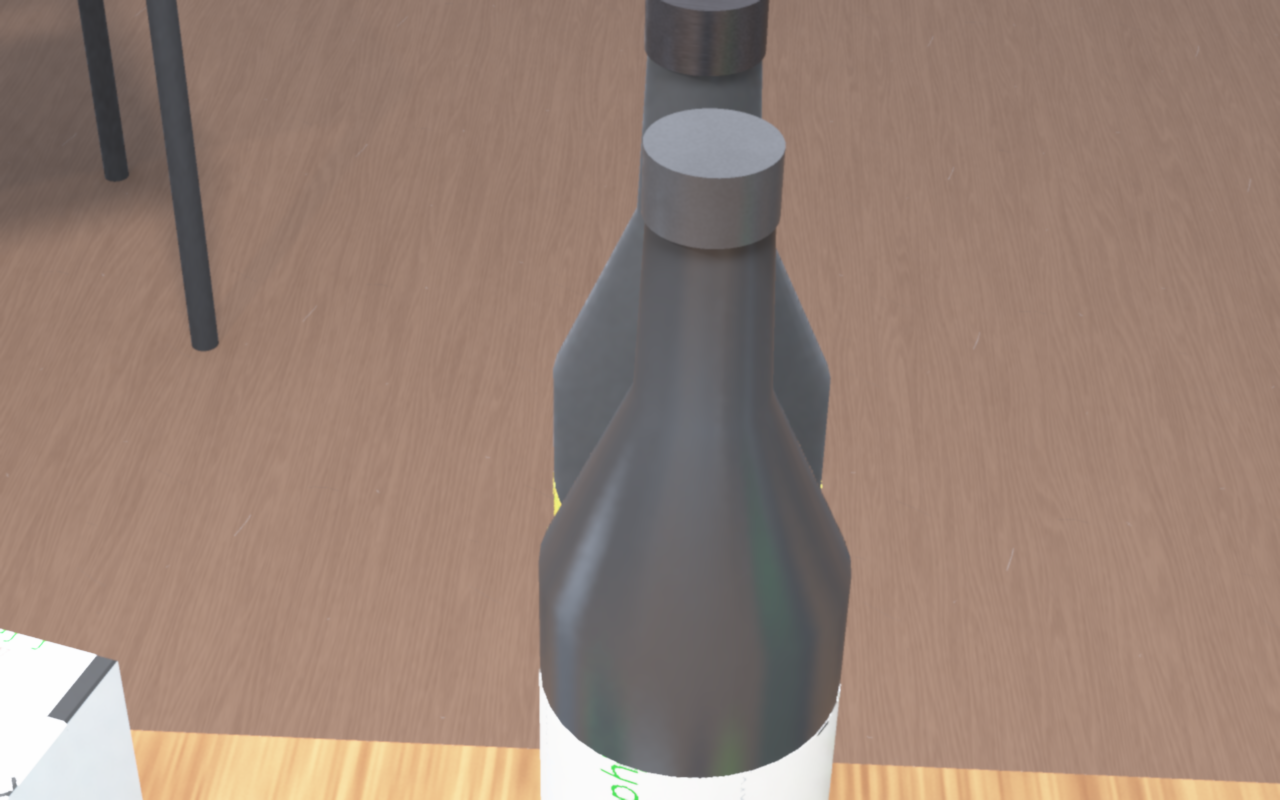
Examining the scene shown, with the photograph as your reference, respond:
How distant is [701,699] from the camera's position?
474 millimetres

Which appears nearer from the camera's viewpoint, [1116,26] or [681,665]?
[681,665]

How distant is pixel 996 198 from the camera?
2.410 m

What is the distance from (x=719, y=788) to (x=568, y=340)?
132 millimetres

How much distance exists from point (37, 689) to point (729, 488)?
0.679 ft

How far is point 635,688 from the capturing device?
0.476m

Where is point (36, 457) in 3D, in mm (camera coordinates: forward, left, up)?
(1978, 581, -55)

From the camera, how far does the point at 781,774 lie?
0.498m

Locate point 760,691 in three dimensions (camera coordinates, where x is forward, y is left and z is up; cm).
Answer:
(47.7, -2.8, -6.8)

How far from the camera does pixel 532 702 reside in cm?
172.2

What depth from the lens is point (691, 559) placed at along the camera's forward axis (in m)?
0.463

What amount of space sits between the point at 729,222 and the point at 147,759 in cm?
36.3

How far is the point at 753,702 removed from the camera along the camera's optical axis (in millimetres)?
478

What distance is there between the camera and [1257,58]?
2.718 metres

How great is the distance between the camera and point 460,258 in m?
2.282

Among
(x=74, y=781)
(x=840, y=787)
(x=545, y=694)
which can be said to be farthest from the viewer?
(x=840, y=787)

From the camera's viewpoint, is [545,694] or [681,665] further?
[545,694]

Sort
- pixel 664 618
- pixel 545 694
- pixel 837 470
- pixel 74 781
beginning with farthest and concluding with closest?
pixel 837 470 → pixel 74 781 → pixel 545 694 → pixel 664 618

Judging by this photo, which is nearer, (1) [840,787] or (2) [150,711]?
(1) [840,787]

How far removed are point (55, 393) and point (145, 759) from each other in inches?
56.55

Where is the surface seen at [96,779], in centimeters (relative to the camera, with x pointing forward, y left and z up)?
(55.8, 14.8, -10.3)

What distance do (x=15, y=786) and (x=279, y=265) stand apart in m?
1.779

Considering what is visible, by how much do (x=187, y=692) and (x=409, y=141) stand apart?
3.140 ft
